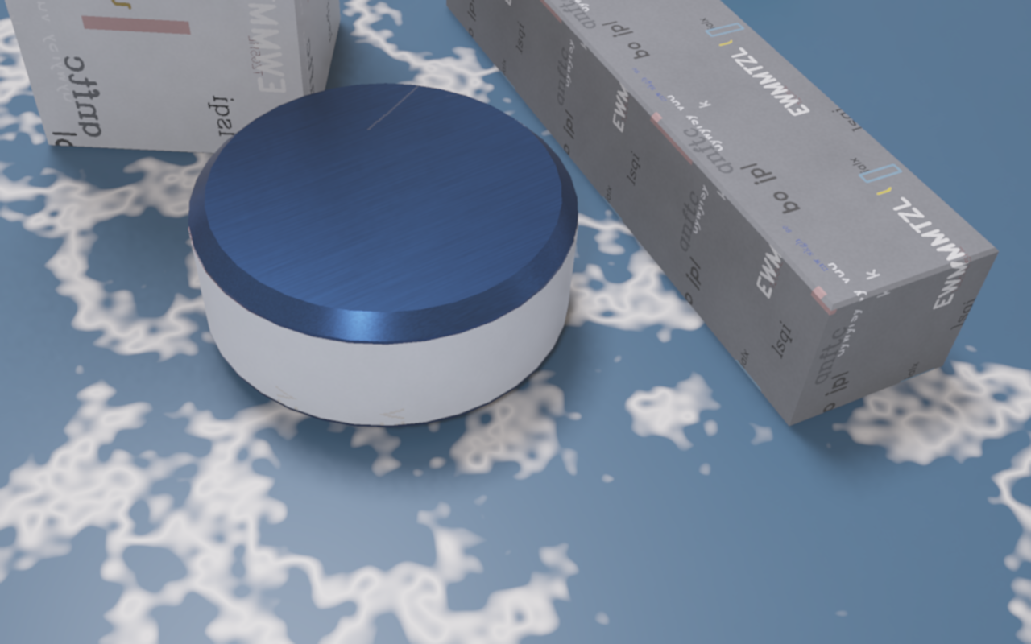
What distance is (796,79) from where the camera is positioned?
278mm

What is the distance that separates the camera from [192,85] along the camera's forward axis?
0.290 meters

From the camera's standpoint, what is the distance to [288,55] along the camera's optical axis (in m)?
0.283

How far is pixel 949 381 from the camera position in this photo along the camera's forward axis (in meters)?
0.263

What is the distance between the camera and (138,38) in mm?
280

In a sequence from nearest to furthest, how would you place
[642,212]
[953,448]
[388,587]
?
[388,587] < [953,448] < [642,212]

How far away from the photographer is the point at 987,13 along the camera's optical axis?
0.379 m

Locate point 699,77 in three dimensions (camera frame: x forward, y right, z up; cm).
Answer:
(27.6, 4.5, 6.0)

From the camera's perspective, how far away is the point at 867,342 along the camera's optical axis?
0.788 feet

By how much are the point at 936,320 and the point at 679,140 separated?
0.069m

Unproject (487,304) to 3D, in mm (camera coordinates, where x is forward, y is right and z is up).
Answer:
(226, -6, 3)

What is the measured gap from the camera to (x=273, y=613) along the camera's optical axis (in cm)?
21.3

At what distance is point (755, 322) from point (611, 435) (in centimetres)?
4.1

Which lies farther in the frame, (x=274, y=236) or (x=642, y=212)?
(x=642, y=212)

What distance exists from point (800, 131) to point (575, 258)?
6.2cm

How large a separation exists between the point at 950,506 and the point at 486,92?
0.173 meters

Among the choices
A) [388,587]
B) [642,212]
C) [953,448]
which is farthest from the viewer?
[642,212]

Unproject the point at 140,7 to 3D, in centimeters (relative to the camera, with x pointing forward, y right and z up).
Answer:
(27.4, -9.1, 7.6)

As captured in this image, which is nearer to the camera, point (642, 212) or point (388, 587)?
point (388, 587)

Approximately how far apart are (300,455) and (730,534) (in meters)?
0.091

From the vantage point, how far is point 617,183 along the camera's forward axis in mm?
291

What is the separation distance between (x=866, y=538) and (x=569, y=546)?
0.061 m
